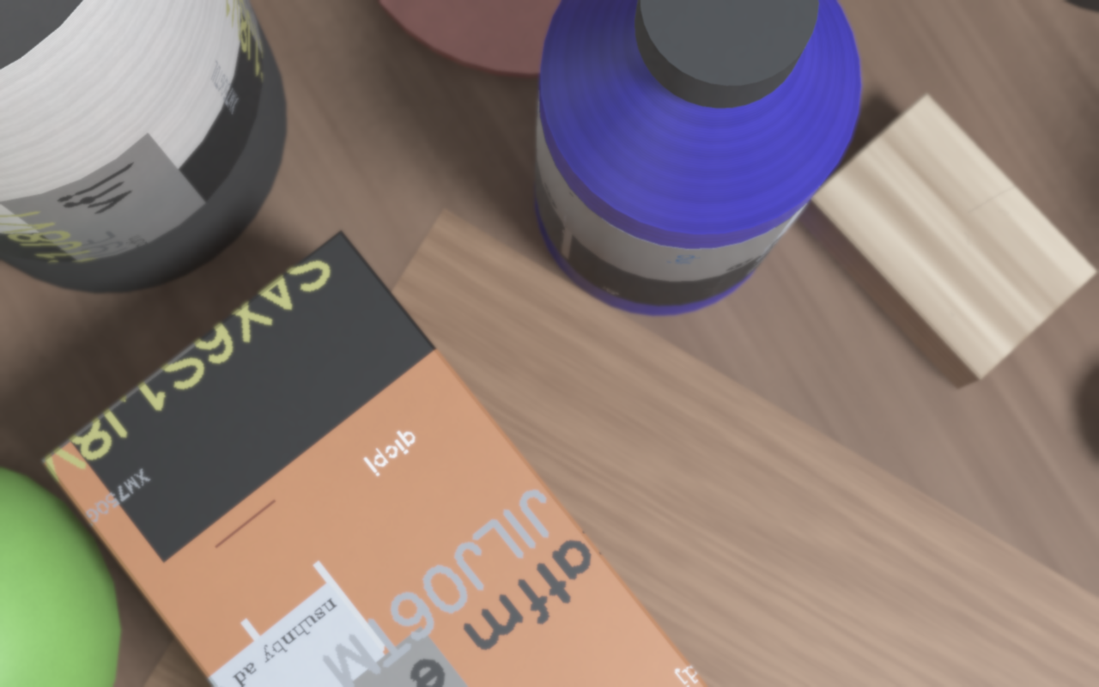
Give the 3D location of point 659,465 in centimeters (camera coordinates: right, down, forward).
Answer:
(2.7, 3.0, 39.1)

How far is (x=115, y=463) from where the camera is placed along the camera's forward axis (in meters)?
0.324

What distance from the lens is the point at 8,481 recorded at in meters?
0.340

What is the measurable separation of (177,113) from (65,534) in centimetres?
9.6

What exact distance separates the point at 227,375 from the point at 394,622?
0.200 feet

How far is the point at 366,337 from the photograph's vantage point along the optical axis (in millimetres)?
329

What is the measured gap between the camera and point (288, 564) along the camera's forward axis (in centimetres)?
32.2

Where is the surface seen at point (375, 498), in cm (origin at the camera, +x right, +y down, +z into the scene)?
(-3.5, 3.2, 32.4)

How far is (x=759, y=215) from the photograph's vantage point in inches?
11.85

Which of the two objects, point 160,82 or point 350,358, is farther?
point 350,358

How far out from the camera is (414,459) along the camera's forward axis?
325 mm

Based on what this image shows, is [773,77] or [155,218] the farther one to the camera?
[155,218]

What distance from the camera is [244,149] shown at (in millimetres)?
360

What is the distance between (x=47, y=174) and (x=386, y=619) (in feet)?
0.357

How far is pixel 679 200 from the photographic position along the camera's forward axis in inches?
11.67

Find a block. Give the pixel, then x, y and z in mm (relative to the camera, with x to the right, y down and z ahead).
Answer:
[944, 243], at (94, -24, 379)

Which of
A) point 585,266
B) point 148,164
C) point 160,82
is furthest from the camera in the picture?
point 585,266

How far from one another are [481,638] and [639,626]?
0.032 meters
